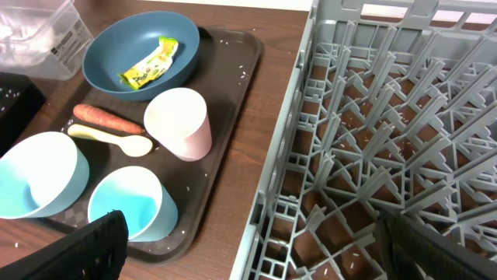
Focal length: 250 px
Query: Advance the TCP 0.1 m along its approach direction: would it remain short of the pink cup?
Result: yep
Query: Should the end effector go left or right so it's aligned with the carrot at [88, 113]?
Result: left
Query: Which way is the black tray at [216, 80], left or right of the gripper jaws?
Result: left
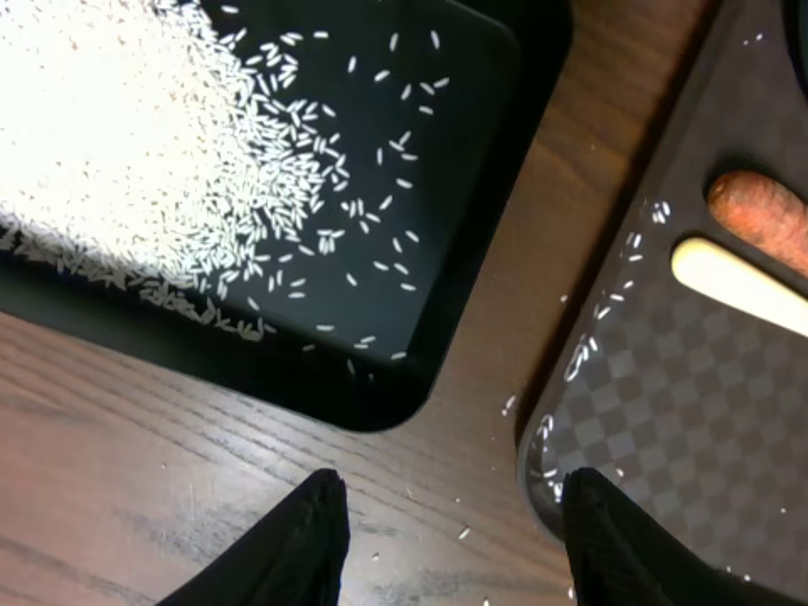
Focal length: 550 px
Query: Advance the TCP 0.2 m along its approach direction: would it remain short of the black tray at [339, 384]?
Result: nope
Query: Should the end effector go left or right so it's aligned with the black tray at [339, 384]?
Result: left
